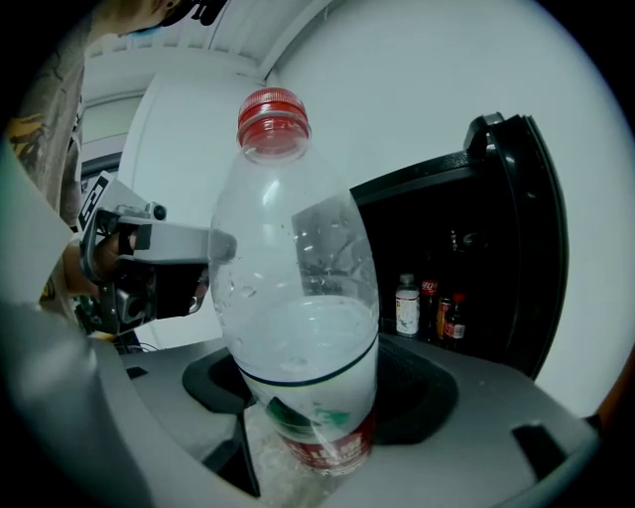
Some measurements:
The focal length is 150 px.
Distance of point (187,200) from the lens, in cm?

49.2 centimetres or so.

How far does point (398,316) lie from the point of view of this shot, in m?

It's roughly 0.387 metres from the lens.

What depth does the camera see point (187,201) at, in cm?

About 49.3 centimetres.

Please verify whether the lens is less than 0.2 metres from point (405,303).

No.

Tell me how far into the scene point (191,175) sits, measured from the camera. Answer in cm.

Around 50.3 centimetres.

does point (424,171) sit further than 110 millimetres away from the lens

Yes.

